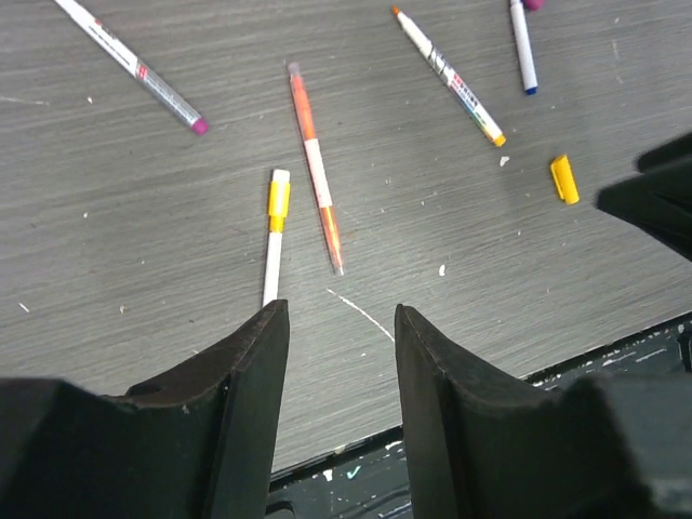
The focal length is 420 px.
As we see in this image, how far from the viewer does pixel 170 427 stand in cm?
4.9

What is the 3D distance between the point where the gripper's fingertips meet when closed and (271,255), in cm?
16.0

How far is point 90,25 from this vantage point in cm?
25.6

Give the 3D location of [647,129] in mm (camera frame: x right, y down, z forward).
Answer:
(283, -124, 394)

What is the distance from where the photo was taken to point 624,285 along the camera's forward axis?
402 mm

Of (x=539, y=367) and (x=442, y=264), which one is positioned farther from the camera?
(x=539, y=367)

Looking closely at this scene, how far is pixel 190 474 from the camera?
0.199 ft

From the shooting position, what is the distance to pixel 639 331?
1.354 feet

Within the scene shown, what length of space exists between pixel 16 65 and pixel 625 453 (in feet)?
1.115

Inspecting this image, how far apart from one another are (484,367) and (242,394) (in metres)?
0.050

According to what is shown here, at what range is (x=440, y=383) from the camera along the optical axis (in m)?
0.079

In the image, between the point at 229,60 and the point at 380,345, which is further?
the point at 380,345

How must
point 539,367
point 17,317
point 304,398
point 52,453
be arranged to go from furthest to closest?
point 539,367, point 304,398, point 17,317, point 52,453

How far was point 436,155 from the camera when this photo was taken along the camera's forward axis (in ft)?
1.102

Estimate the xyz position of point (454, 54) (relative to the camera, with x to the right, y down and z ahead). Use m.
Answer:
(0.086, -0.164, 0.333)

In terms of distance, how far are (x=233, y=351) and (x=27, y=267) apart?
24.4 centimetres

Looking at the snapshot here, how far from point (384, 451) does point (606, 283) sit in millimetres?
257

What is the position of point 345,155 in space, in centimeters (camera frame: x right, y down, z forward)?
(-0.1, -7.9, 31.5)

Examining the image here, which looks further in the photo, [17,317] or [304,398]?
[304,398]

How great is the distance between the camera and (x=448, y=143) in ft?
1.108

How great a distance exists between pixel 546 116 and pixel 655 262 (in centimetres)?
18.8

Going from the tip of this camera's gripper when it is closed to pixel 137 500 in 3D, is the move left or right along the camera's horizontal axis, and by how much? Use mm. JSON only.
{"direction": "left", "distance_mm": 22}

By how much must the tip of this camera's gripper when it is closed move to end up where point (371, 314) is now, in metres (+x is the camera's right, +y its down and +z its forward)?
(0.022, 0.024, 0.182)

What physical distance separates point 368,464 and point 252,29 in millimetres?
339

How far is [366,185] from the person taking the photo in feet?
1.056

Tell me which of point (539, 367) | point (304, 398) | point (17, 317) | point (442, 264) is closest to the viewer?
point (17, 317)

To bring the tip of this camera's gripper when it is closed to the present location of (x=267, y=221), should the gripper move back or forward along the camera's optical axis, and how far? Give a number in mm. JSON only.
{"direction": "forward", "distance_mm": 154}
